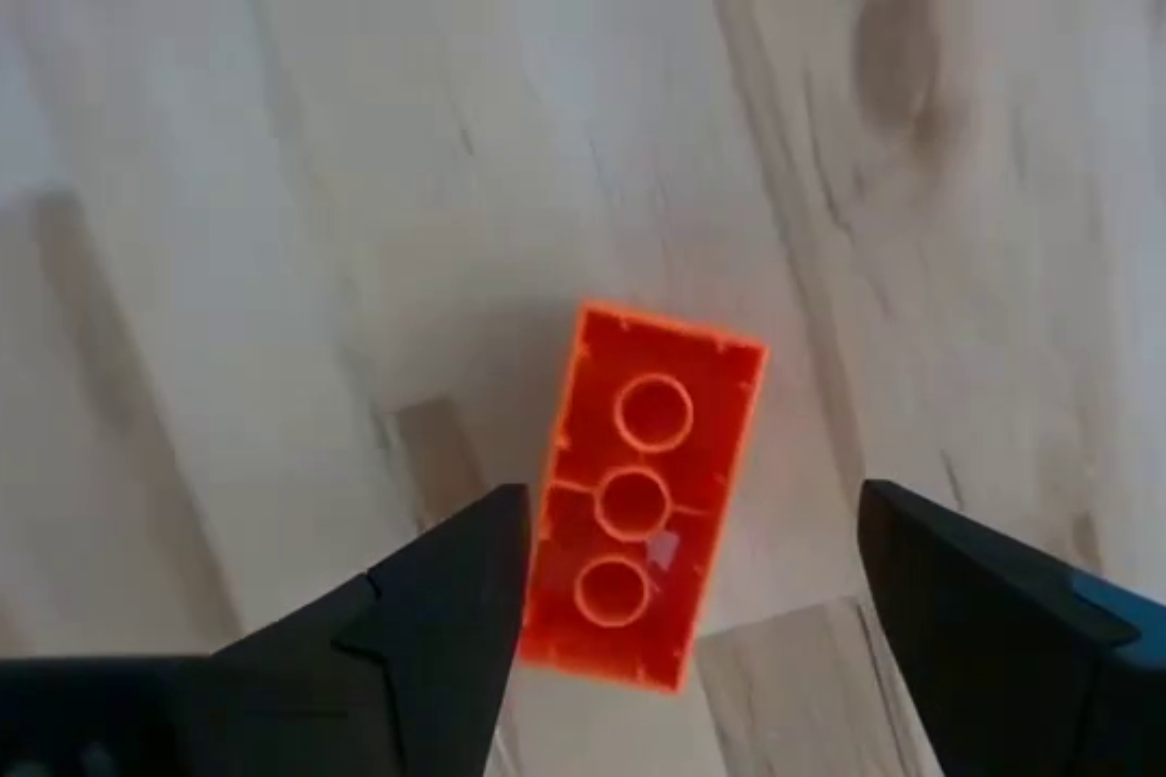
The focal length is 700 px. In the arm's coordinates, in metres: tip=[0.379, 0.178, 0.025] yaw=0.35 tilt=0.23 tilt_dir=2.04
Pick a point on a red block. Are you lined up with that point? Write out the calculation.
Red block: pixel (638, 519)
Where the gripper would land: (699, 494)
Gap right in the picture ≈ -0.011 m
Gap up in the picture ≈ -0.003 m
Picture right, in the arm's axes = (cos(yaw), sin(yaw)) = (cos(0.35), sin(0.35)) = (0.939, 0.343)
Picture up, in the arm's axes = (-sin(yaw), cos(yaw)) = (-0.343, 0.939)
Move = gap right × picture right + gap up × picture up = -0.011 × (0.939, 0.343) + (-0.003) × (-0.343, 0.939) = (-0.009, -0.007) m
New position = tip + move = (0.379, 0.178) + (-0.009, -0.007) = (0.370, 0.171) m
Length of the move = √((-0.009)² + (-0.007)²) = 0.011 m
Lined up (within 0.02 m)? 0.011 < 0.02, so yes
